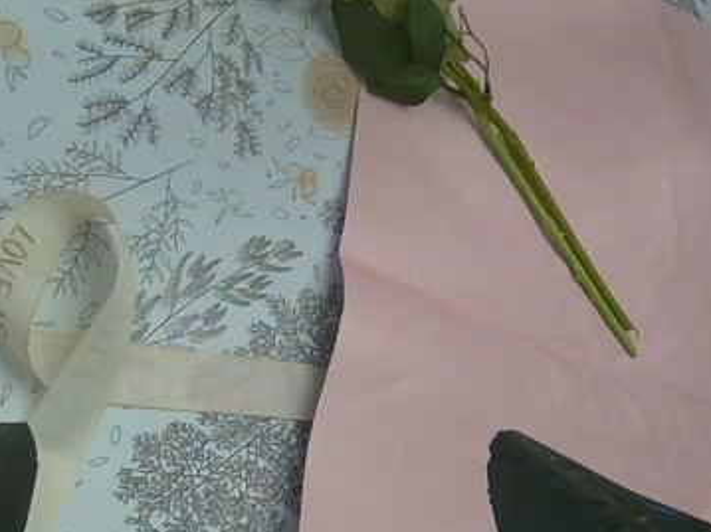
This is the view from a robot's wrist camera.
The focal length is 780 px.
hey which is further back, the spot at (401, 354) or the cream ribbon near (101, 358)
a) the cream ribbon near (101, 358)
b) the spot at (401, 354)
b) the spot at (401, 354)
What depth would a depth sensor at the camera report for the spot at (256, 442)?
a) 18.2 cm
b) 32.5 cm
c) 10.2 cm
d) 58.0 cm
b) 32.5 cm
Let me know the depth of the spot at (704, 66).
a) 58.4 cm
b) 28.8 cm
a) 58.4 cm
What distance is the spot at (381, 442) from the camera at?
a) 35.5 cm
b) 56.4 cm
a) 35.5 cm
